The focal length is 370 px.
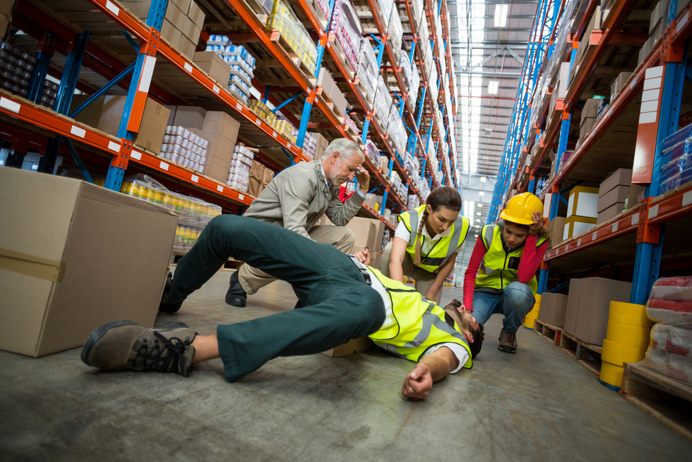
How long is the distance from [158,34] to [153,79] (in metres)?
1.23

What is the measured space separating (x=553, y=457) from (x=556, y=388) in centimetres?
103

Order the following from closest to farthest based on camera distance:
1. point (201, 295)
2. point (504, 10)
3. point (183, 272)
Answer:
point (183, 272)
point (201, 295)
point (504, 10)

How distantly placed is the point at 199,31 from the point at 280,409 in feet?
12.4

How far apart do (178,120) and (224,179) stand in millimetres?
820

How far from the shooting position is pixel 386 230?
1152 cm

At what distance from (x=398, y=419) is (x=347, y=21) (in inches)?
243

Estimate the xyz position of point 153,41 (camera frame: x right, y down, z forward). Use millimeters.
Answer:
(-1603, -1583, 3070)

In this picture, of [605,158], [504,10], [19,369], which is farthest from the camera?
[504,10]

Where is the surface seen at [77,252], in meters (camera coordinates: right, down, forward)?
(-0.88, 0.07, 1.21)

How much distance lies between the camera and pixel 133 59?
4262 mm

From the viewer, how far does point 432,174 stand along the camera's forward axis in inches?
621

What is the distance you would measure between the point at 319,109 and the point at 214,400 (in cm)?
638

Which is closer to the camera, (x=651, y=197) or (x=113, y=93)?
(x=651, y=197)

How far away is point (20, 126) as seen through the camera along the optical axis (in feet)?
10.8

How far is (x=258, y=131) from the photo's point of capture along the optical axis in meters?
5.29

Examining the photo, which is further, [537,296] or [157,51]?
[537,296]

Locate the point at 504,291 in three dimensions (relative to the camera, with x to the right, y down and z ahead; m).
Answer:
(1.28, 0.49, 2.97)

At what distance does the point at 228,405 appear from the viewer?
1.06 meters

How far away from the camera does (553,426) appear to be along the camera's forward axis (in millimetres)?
1380

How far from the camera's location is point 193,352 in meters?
1.20

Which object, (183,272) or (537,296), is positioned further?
(537,296)

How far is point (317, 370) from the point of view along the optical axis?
156 cm
